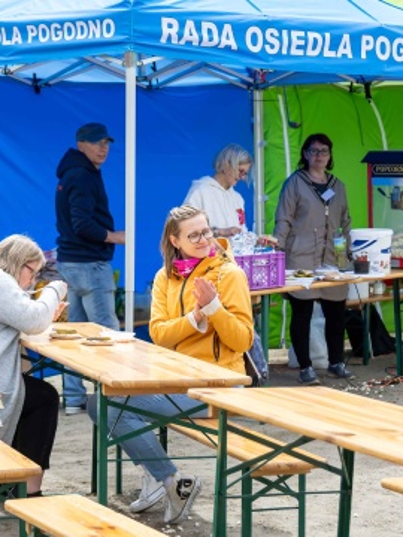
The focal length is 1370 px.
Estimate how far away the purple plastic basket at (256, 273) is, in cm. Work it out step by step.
Edges: (235, 259), (285, 260)
True size ≈ 32.3 cm
Size in the image = √((285 − 235)² + (260 − 259)²) = 50 px
Depth = focal length × true size / size in the image = 1370 × 32.3 / 50 = 885.0 cm
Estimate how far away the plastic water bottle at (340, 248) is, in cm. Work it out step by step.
Edges: (340, 232), (342, 269)
True size ≈ 26.5 cm
Size in the image = √((342 − 340)² + (269 − 232)²) = 37 px
Depth = focal length × true size / size in the image = 1370 × 26.5 / 37 = 981.2 cm
